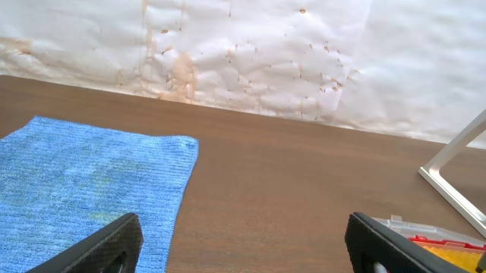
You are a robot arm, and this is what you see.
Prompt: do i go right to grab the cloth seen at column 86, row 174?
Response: no

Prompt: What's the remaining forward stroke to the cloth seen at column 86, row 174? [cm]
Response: 19.9 cm

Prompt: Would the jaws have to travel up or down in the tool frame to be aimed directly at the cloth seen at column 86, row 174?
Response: down

